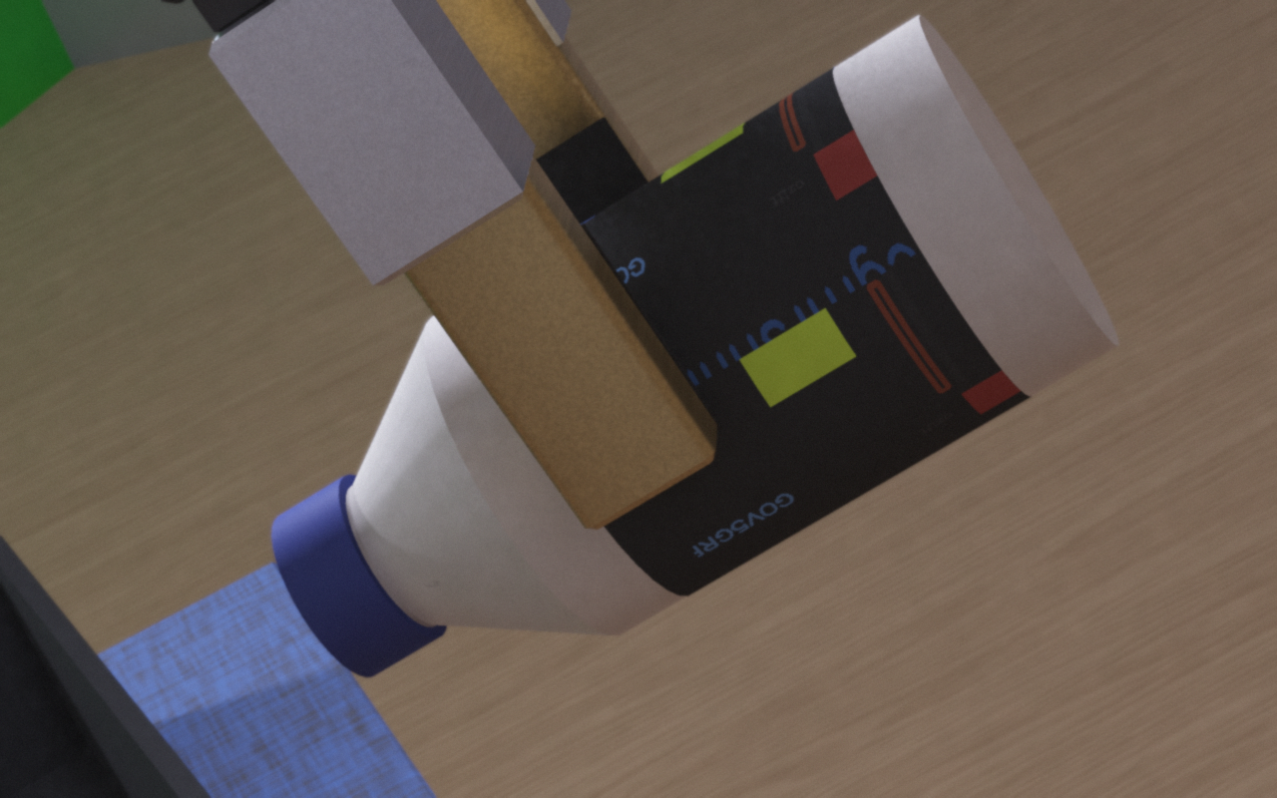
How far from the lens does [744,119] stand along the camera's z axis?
3.719 meters

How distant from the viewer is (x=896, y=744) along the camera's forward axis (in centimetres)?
233.2

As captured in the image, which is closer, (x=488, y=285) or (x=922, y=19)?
(x=488, y=285)

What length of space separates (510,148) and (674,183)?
0.049m

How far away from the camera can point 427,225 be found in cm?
38.9

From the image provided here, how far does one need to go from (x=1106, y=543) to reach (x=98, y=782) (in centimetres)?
142.3

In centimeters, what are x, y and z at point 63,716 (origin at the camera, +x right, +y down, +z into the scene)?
(-24.1, 13.3, 122.2)

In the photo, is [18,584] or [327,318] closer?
[18,584]

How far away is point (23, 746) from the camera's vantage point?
1.218m

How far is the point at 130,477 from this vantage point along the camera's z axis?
11.281ft

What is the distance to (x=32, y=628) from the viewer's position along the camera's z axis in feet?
3.775

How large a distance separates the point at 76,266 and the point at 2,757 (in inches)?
121.15

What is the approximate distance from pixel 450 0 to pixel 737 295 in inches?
3.10

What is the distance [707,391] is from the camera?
423 millimetres

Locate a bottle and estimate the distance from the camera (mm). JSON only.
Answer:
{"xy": [792, 323], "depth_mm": 420}

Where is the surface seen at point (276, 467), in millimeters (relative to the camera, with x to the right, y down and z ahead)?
(-409, 77, 3300)

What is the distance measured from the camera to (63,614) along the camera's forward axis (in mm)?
1065
